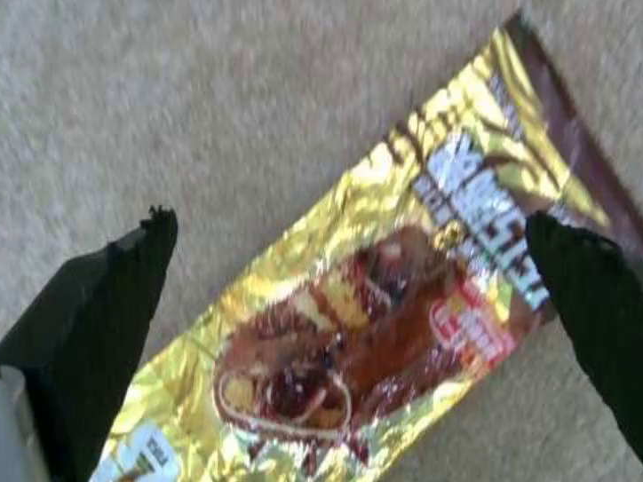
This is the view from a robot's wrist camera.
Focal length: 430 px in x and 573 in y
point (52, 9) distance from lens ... 17.4 centimeters
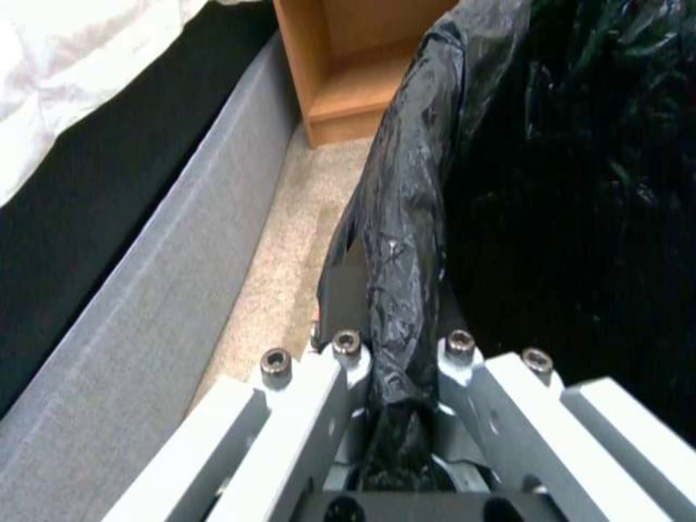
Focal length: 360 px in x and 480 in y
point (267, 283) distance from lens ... 66.1 centimeters
